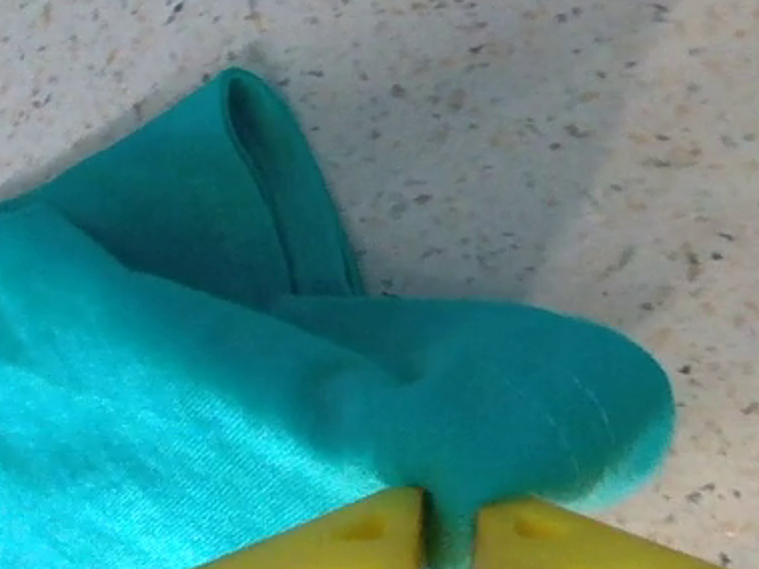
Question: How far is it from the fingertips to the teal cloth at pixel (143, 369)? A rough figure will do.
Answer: About 8 cm

